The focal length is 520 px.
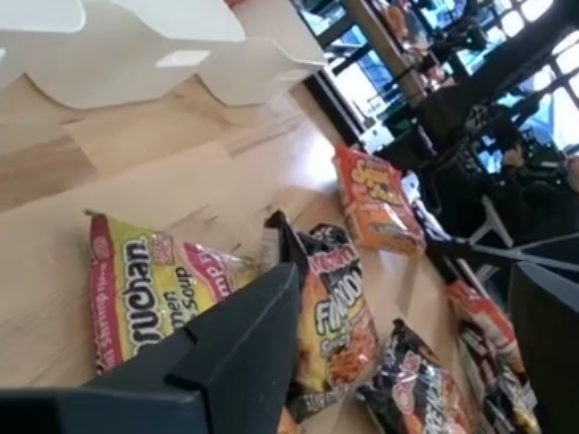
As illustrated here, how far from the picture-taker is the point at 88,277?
0.875 feet

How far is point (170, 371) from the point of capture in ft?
0.214

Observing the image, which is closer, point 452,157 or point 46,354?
point 46,354

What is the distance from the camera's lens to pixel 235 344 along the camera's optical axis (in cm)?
7.2

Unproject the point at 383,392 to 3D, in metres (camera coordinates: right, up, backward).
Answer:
(0.072, -0.134, -0.391)

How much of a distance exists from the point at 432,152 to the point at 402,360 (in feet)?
1.180

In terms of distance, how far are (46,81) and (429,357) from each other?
1.296ft

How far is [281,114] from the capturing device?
608 mm

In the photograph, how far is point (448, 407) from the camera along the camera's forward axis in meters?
0.441

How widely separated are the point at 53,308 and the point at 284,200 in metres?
0.267

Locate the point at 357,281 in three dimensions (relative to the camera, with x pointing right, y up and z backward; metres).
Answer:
(0.053, -0.049, -0.389)

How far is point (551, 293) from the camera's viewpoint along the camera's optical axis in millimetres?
84

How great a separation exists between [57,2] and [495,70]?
1.797ft

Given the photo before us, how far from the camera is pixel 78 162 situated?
1.008 feet

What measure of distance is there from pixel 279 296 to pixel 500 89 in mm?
638

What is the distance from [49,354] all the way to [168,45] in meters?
0.176

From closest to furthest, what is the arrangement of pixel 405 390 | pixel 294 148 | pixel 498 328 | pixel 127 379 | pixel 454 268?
pixel 127 379
pixel 405 390
pixel 294 148
pixel 498 328
pixel 454 268

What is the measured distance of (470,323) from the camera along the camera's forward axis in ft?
2.195

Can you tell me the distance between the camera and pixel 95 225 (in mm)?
270

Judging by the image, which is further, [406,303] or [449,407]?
[406,303]

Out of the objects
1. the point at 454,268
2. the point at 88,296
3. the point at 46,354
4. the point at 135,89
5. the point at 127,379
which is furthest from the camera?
the point at 454,268

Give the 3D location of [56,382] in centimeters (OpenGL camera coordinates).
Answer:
(-9.4, -6.7, -22.5)

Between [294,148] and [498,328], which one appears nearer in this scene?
[294,148]
